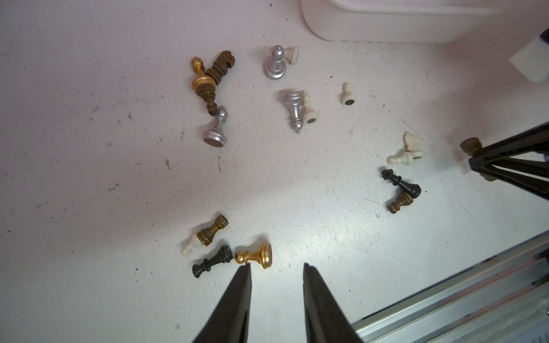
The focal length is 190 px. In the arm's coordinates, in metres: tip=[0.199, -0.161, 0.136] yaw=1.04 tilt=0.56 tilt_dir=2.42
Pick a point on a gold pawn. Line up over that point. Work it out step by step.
Gold pawn: at (257, 256)
Going straight down, the gripper lands at: (262, 224)
Gap right in the image ~ -0.006 m
Gap up in the image ~ -0.028 m
Image right, in the arm's axes = (cos(yaw), sin(yaw)) = (cos(1.04), sin(1.04)) = (0.506, 0.862)
Image up, in the arm's axes = (-sin(yaw), cos(yaw)) = (-0.862, 0.506)
Move = gap right * image right + gap up * image up = -0.006 * (0.506, 0.862) + (-0.028) * (-0.862, 0.506) = (0.021, -0.019) m
New position = tip + move = (0.199, -0.161) + (0.021, -0.019) = (0.220, -0.180) m
Distance to move = sqrt(0.021**2 + (-0.019)**2) = 0.028 m
Lined up before moving (within 0.02 m)? 0.028 >= 0.02, so no
